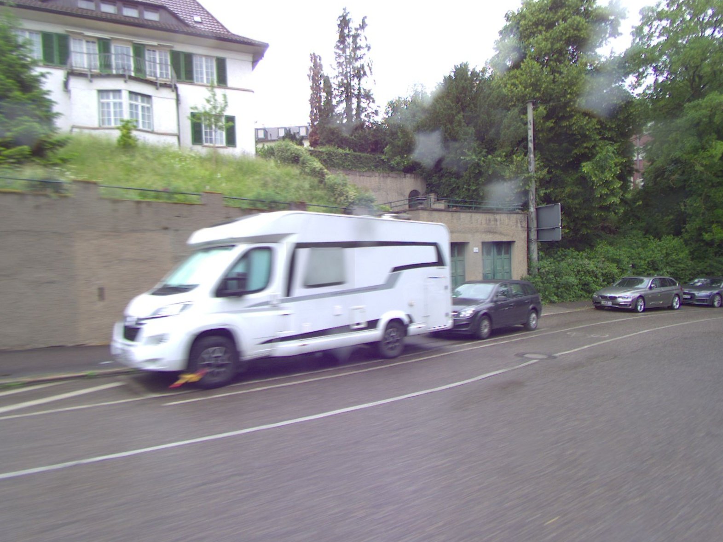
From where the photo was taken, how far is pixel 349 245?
8240mm

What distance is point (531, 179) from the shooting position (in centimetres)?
2306

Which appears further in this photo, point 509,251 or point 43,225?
point 509,251

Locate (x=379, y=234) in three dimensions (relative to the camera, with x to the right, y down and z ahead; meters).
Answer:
(0.34, -0.67, 8.74)

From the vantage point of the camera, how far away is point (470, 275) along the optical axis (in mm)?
20229

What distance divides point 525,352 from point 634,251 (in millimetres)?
21036

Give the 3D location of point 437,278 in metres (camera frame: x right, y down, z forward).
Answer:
(1.65, 0.16, 10.04)

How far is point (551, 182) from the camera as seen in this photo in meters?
27.4

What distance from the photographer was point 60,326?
912 cm

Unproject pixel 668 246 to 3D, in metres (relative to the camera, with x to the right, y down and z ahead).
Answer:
(17.55, -1.32, 27.08)

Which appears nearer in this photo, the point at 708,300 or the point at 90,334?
the point at 90,334

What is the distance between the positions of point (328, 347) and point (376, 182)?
1943 centimetres

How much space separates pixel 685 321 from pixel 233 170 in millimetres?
16850

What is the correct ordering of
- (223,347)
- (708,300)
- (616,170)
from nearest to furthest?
1. (223,347)
2. (708,300)
3. (616,170)

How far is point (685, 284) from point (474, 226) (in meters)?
11.0

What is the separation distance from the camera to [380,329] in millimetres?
8732

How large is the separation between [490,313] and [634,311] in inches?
350

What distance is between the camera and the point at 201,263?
23.2ft

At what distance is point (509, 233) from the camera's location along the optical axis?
21.8 meters

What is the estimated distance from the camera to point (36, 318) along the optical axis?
29.2 ft

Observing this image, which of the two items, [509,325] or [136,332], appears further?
[509,325]

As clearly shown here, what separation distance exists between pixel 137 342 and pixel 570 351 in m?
8.20

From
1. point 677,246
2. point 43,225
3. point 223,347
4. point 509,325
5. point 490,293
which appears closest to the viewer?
point 223,347
